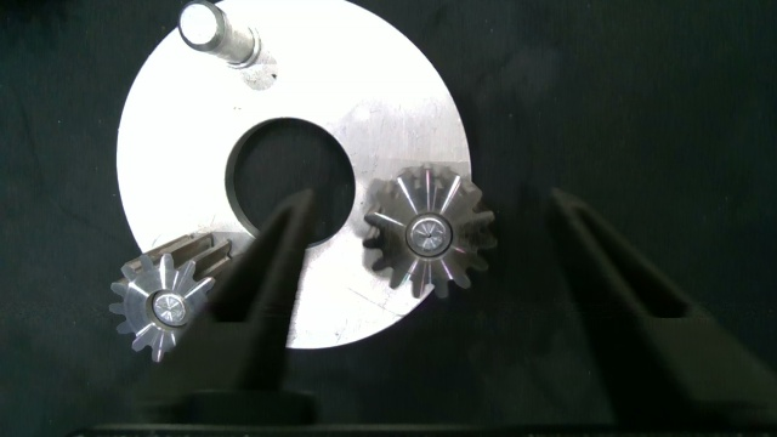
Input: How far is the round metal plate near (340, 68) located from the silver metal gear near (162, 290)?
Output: 0.099 m.
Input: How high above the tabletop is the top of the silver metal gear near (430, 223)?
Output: 0.035 m.
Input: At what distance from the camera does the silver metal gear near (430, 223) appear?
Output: 0.123 m.
